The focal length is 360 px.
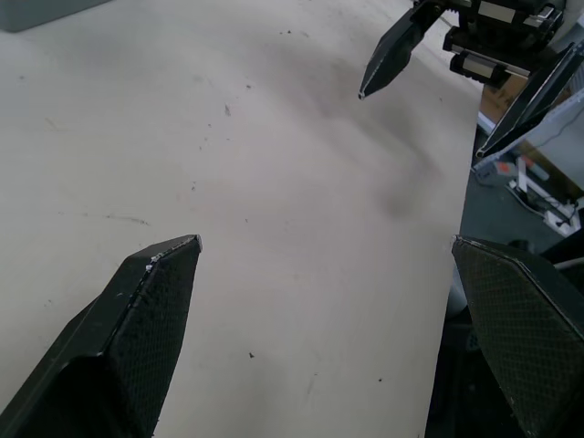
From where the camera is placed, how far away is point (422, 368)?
15.3 cm

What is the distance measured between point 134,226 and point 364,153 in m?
0.133

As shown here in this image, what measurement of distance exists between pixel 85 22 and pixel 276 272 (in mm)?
147

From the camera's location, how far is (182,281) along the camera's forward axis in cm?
8.6

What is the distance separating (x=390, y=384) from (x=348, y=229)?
0.229 ft

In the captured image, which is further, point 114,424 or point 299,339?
point 299,339

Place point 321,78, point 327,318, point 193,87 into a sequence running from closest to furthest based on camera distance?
point 327,318
point 193,87
point 321,78

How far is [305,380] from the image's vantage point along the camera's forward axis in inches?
4.94

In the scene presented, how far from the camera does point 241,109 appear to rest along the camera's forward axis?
182 mm

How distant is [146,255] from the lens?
7.7cm

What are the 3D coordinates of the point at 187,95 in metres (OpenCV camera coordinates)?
(-0.051, -0.059, 0.174)

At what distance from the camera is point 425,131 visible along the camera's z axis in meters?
0.254

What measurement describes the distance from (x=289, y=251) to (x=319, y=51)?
0.510 feet

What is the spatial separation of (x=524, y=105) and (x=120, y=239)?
0.202m

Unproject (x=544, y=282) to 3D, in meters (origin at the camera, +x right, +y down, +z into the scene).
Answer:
(0.049, 0.013, 0.069)

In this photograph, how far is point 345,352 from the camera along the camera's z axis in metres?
0.140

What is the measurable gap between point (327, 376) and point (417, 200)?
12.1 centimetres

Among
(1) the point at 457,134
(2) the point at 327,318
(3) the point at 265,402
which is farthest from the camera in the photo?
(1) the point at 457,134

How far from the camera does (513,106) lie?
7.44 inches

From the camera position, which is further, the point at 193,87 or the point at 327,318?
the point at 193,87

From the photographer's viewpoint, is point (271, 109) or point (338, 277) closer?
point (338, 277)

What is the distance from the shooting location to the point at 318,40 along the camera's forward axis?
0.816ft

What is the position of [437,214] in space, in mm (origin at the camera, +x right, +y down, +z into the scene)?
(86, -1, 212)
